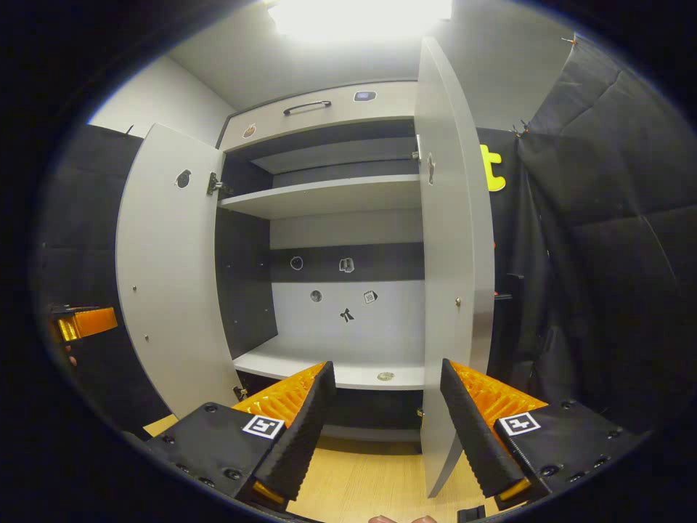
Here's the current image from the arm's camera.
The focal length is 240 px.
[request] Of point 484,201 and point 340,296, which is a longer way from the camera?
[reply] Point 340,296
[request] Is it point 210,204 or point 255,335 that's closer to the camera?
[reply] Point 210,204
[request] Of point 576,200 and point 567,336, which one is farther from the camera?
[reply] Point 567,336
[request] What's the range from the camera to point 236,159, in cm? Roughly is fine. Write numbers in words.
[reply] Fifty-five centimetres
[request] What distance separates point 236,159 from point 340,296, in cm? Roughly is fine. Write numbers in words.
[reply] Fifty-four centimetres
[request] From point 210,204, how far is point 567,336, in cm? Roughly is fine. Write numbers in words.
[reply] One hundred twenty-five centimetres
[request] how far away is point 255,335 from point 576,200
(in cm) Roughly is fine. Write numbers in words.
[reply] One hundred six centimetres
